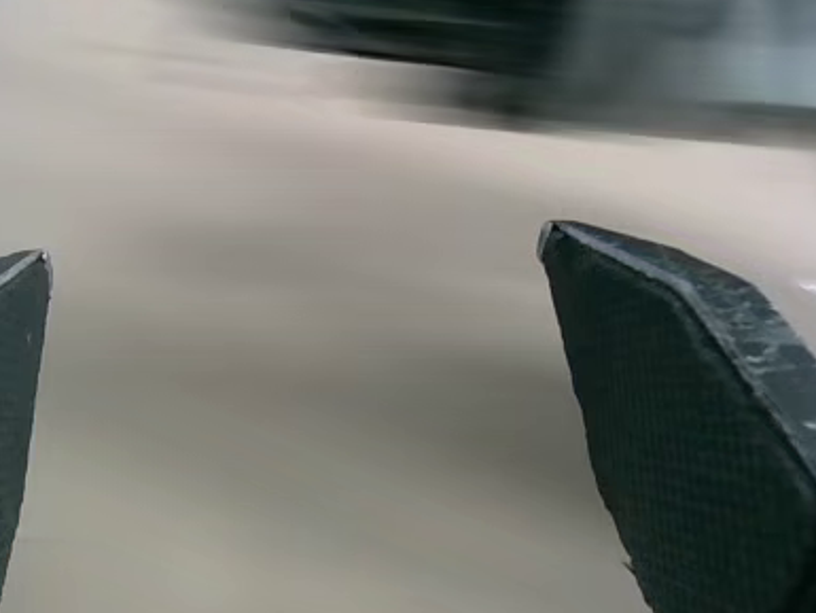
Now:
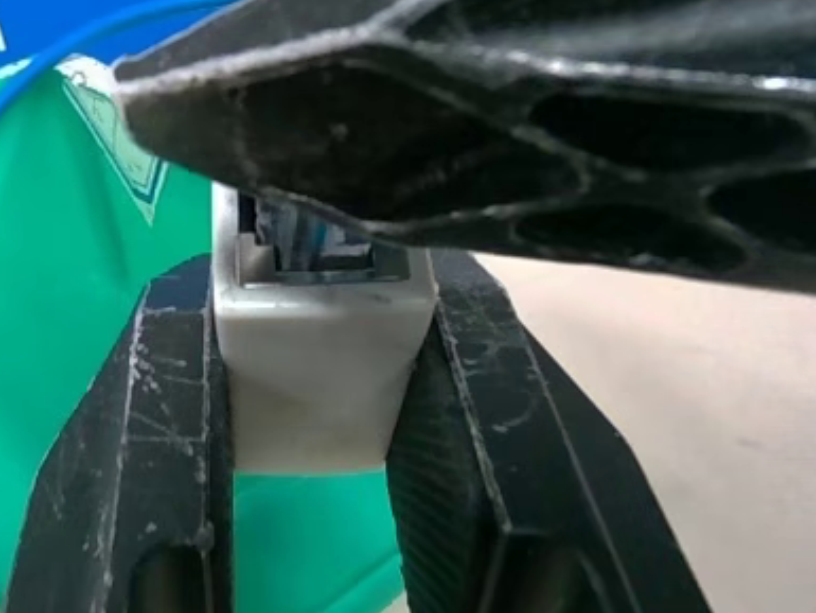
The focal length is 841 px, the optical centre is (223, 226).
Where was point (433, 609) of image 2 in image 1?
on the gripper
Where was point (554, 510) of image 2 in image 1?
on the gripper
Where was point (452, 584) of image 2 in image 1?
on the gripper
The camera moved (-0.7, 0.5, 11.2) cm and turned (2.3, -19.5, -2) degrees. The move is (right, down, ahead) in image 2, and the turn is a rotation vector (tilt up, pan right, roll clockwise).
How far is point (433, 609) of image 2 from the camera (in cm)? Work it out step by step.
Match in image 1: it moves with the camera, so can't triangulate
Depth by eye ≈ 6.6 cm
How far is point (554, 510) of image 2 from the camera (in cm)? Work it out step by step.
Match in image 1: it moves with the camera, so can't triangulate
Depth by eye ≈ 5.7 cm
